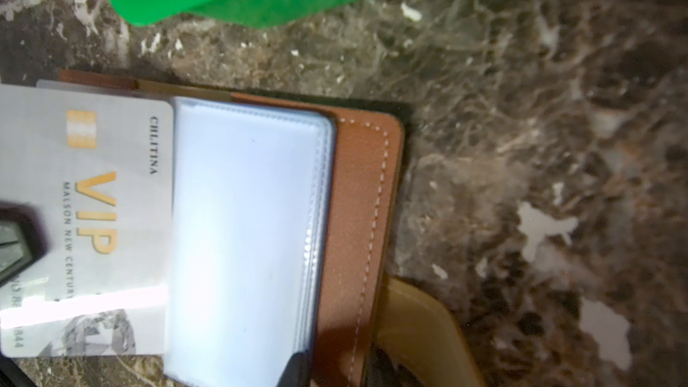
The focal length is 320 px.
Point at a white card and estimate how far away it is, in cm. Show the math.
Position in the image: (78, 151)
Opposite edges: (77, 92), (82, 354)
Apparent span = √((82 - 77)² + (354 - 92)²) = 262 px
Physical span ≈ 8.6 cm
Distance from the camera = focal length · physical span / apparent span = 320 · 8.6 / 262 = 10.5 cm
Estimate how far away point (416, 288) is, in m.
0.088
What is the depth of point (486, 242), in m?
0.080
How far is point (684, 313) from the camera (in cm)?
6.5
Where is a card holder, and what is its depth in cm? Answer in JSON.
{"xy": [254, 156], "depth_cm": 9.5}
